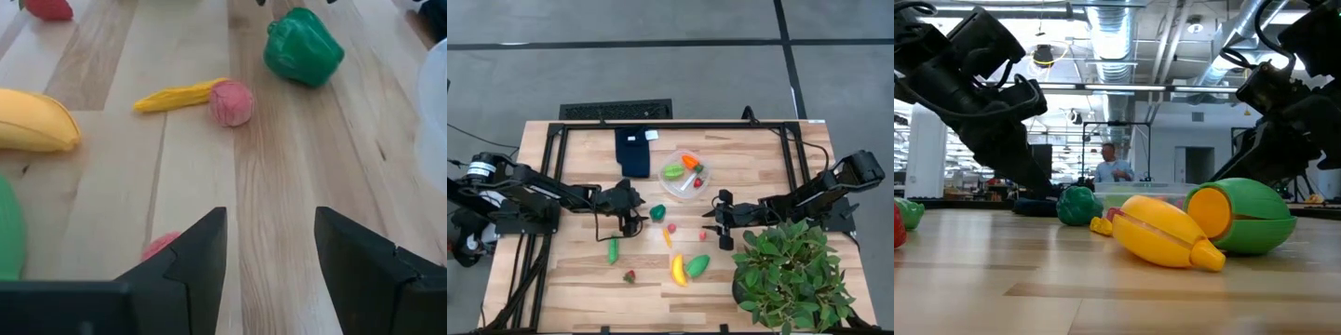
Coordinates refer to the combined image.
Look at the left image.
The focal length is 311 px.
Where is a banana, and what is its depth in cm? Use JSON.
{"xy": [3, 119], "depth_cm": 16.3}
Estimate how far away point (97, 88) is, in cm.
22.1
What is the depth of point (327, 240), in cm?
9.3
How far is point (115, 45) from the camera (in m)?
0.255
